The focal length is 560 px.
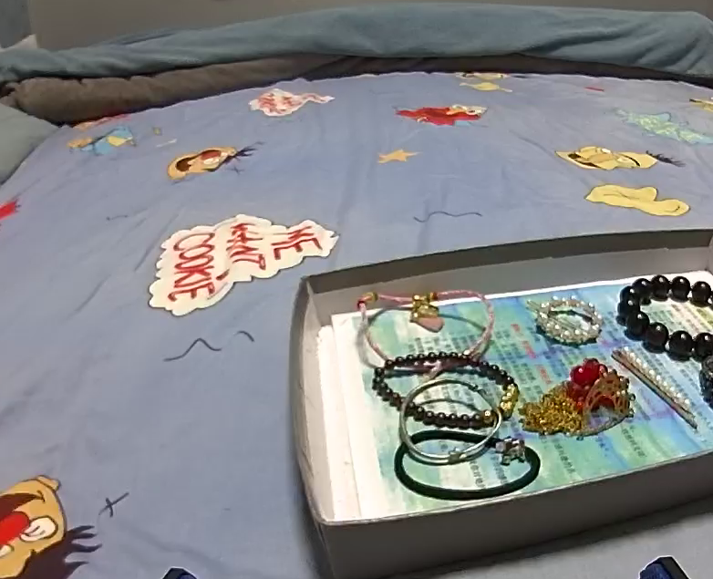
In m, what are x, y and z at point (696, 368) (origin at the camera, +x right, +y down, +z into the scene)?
(0.188, 0.037, 0.270)

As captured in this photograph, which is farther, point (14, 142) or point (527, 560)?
point (14, 142)

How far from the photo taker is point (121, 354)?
0.345 m

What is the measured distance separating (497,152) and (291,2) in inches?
72.60

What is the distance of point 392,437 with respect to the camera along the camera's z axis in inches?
9.92

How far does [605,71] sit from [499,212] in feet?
2.902

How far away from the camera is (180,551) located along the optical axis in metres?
0.210

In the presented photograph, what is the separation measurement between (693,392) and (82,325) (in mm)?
401

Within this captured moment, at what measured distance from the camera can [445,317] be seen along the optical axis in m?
0.338

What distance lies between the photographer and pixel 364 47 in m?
1.131

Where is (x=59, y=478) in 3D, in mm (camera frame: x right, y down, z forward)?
(-162, 90, 259)

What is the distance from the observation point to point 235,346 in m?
0.336

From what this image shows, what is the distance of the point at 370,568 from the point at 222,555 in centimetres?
6.5

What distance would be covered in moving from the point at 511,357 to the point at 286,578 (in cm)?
16.9

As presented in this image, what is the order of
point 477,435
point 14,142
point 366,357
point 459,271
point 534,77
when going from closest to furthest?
1. point 477,435
2. point 366,357
3. point 459,271
4. point 14,142
5. point 534,77

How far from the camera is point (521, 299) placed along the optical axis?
34.6cm

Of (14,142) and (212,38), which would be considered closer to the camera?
(14,142)

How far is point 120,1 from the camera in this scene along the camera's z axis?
1.980 meters

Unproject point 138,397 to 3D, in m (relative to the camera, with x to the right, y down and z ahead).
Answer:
(-0.128, 0.057, 0.307)

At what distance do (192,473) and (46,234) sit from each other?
0.427 metres

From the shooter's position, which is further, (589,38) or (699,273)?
(589,38)

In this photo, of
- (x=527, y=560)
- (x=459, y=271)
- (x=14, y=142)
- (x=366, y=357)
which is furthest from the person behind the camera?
(x=14, y=142)

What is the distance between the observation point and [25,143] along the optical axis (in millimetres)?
937
